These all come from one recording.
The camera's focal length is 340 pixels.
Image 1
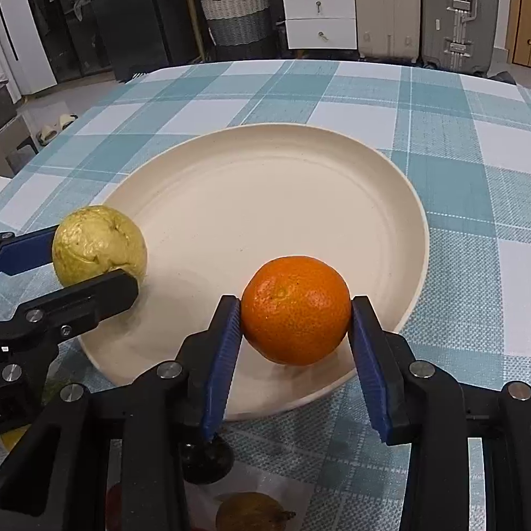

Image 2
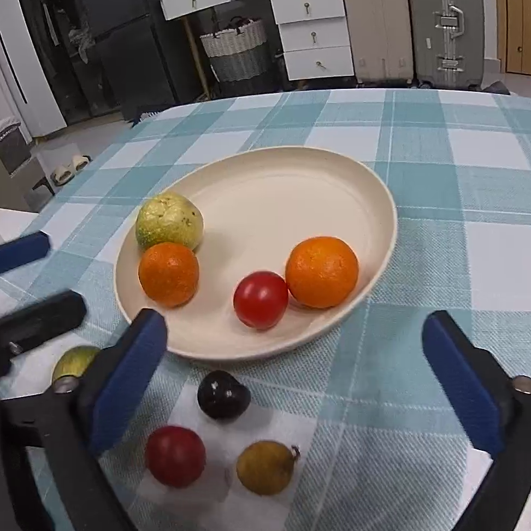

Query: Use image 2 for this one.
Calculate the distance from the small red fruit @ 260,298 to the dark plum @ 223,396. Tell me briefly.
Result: It's about 5.3 centimeters.
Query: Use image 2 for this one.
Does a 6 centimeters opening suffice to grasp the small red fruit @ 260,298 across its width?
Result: Yes.
